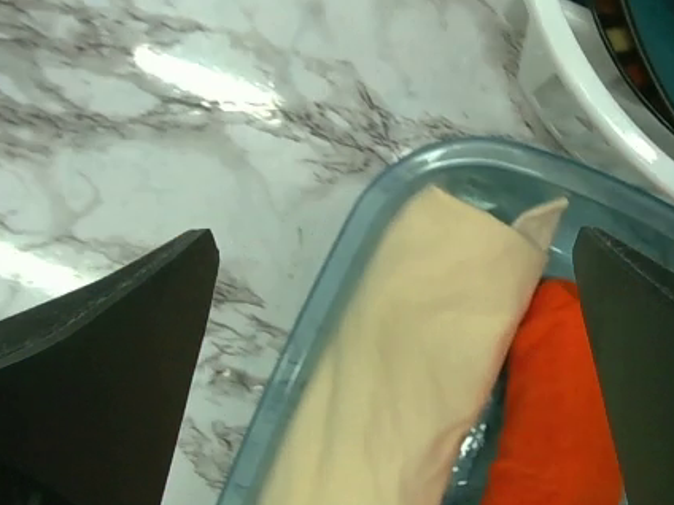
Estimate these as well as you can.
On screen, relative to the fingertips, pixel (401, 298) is lower.
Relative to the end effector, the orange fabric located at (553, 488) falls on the right.
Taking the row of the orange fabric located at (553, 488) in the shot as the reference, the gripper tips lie above it.
